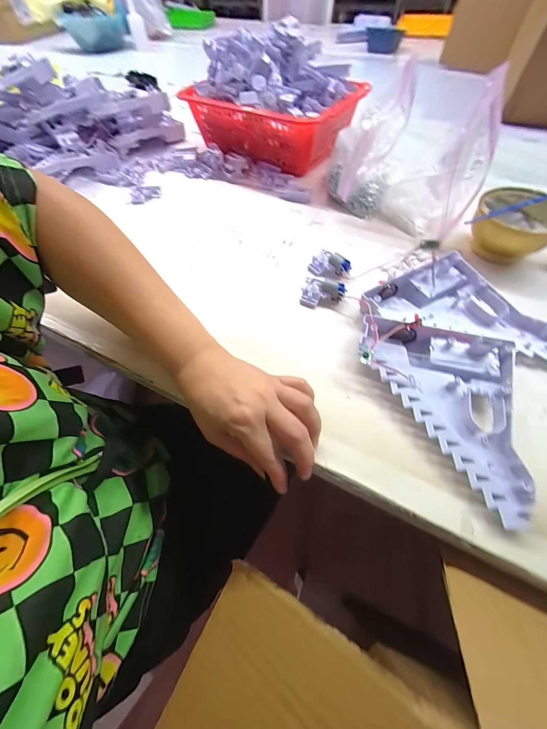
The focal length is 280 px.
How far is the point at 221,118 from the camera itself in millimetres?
490

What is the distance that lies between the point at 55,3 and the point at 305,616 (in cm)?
183.2

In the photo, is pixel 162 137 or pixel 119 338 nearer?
pixel 119 338

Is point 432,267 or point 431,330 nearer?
point 431,330

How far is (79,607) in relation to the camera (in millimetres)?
174

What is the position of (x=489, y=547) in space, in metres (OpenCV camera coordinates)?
(0.155, 0.131, 0.198)

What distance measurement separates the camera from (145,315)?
0.24 meters

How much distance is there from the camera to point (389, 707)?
0.15 metres

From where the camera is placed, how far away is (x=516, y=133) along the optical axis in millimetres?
563

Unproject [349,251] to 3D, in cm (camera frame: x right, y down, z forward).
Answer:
(10.8, -16.1, 39.3)

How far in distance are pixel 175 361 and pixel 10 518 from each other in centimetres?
14.5

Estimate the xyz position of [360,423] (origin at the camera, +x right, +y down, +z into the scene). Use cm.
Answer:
(7.9, 5.3, 25.2)

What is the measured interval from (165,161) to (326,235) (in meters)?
0.37

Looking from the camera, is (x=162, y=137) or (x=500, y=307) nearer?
(x=500, y=307)

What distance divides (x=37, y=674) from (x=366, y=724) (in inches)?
6.89

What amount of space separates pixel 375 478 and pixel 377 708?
123mm

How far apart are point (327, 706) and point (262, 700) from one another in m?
0.05

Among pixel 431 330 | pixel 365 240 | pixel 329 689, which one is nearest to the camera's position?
pixel 329 689

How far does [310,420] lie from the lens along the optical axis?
0.22 metres

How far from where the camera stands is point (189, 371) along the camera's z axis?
236mm

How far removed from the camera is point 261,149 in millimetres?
495

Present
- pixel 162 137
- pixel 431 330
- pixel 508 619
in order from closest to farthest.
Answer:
pixel 508 619 < pixel 431 330 < pixel 162 137

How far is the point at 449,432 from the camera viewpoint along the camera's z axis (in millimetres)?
231
